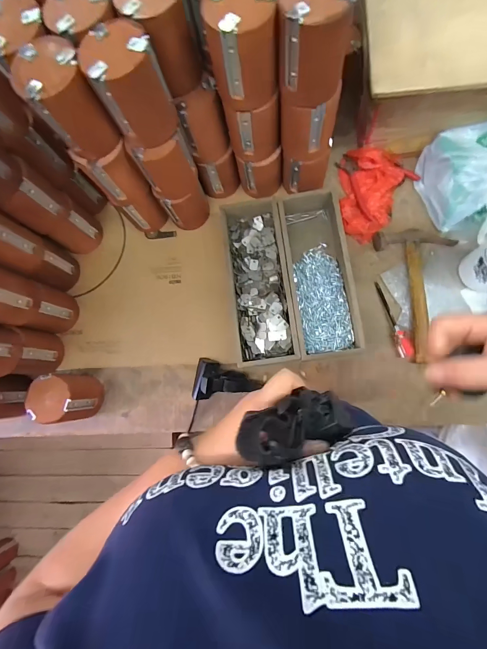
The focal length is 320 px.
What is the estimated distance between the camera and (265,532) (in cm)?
17.4

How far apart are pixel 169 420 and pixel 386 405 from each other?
38.6 cm

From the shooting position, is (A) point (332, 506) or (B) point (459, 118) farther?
(B) point (459, 118)

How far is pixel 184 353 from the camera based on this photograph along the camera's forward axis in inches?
23.18

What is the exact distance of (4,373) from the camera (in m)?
0.488

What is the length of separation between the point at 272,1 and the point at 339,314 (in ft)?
1.311

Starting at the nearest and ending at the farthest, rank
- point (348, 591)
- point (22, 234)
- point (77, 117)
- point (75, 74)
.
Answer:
point (348, 591), point (75, 74), point (77, 117), point (22, 234)

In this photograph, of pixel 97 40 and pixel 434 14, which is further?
pixel 434 14

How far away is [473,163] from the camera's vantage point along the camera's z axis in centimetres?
50.5

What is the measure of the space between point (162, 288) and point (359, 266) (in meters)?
0.370

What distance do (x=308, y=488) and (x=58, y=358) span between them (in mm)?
551

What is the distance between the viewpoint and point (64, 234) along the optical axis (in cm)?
56.3

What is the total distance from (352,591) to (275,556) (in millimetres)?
38

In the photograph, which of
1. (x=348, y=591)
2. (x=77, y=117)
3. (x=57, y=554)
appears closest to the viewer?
(x=348, y=591)

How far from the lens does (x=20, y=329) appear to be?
1.709ft

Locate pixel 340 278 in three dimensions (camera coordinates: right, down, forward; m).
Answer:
(0.167, -0.078, 0.548)

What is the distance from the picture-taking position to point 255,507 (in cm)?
18.8

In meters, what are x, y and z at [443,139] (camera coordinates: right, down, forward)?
(0.336, -0.311, 0.536)

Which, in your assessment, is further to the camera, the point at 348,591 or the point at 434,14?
the point at 434,14

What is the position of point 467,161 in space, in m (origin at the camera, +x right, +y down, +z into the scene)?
(0.355, -0.258, 0.506)

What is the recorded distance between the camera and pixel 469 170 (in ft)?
1.719

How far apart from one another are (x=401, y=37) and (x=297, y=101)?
156mm

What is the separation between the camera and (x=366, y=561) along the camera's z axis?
0.153 metres
